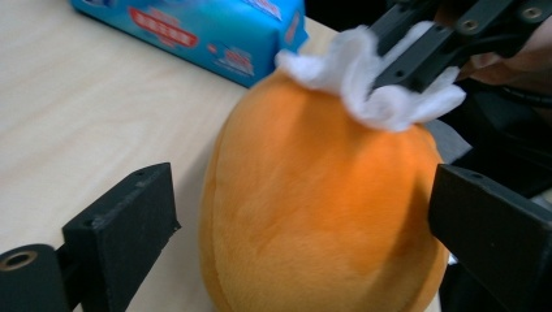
Is the spot at pixel x=99, y=81 in excess of 50 cm from the lens? No.
Distance between the spot at pixel x=379, y=157 and the spot at pixel x=65, y=42 please
Answer in a sentence. The distance separating the spot at pixel x=379, y=157 and the spot at pixel x=65, y=42 is roughly 26.0 cm.
I want to know how far the spot at pixel x=104, y=20 is from the camera. Answer in a sentence. As far as I can tell, the spot at pixel x=104, y=20 is 24.8 cm from the camera.
Is the spot at pixel x=5, y=131 at a shallower depth than the spot at pixel x=379, y=157? No.
Depth check: which is nearer the camera, the spot at pixel x=65, y=42 or the spot at pixel x=410, y=16? Answer in a sentence. Checking the spot at pixel x=65, y=42 against the spot at pixel x=410, y=16, the one with less depth is the spot at pixel x=410, y=16.
I need to know: is the spot at pixel x=179, y=129 over 10 cm from the camera? Yes.
Distance between the spot at pixel x=104, y=20 and the spot at pixel x=5, y=131 please
Answer in a sentence. The 3D distance between the spot at pixel x=104, y=20 and the spot at pixel x=5, y=131 comes to 13.6 cm.
